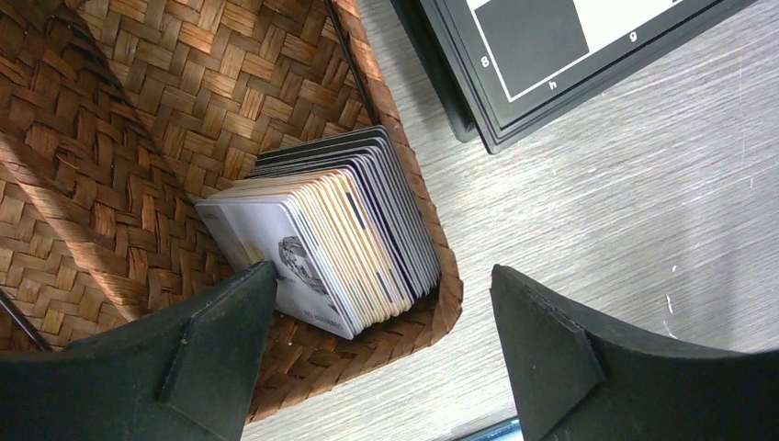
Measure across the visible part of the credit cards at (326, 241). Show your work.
Actual size ~ 7.9 cm
Endpoints: (280, 148), (369, 326)
Apparent size = sqrt((369 - 280)**2 + (326 - 148)**2) = 199 px
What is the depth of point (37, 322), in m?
0.19
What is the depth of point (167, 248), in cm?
14.7
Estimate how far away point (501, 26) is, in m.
0.14
